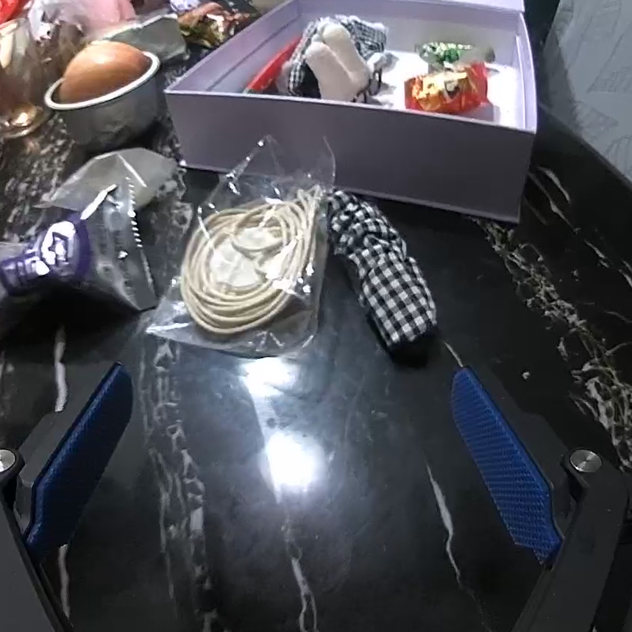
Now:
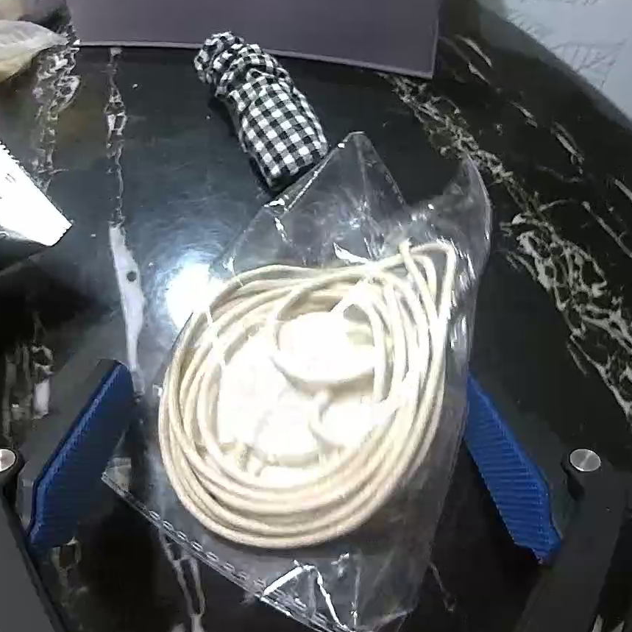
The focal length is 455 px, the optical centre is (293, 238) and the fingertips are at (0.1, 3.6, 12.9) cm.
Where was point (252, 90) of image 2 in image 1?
[371, 257]
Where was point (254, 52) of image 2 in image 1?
[369, 217]
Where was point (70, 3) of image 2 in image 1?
[177, 125]
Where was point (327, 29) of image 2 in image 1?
[427, 177]
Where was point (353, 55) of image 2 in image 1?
[449, 201]
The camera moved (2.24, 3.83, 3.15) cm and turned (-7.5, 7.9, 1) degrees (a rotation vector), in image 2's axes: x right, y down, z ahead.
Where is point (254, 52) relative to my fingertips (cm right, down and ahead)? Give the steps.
Match in image 1: (369, 217)
Lens distortion: too large to triangulate
Depth by eye: about 17.5 cm
Right of the camera: about -1.6 cm
Down from the camera: about -7.6 cm
From the fingertips = (right, down, depth) - fingertips = (-1.6, -7.6, 17.5) - (0.1, 3.6, 12.9) = (-1.7, -11.2, 4.6) cm
Between the fingers? no
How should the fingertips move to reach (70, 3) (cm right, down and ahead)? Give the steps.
Match in image 1: (177, 125)
Lens distortion: too large to triangulate
Depth by eye: about 22.8 cm
Right of the camera: about -13.7 cm
Down from the camera: about -14.5 cm
From the fingertips = (right, down, depth) - fingertips = (-13.7, -14.5, 22.8) - (0.1, 3.6, 12.9) = (-13.8, -18.1, 9.9) cm
Between the fingers? no
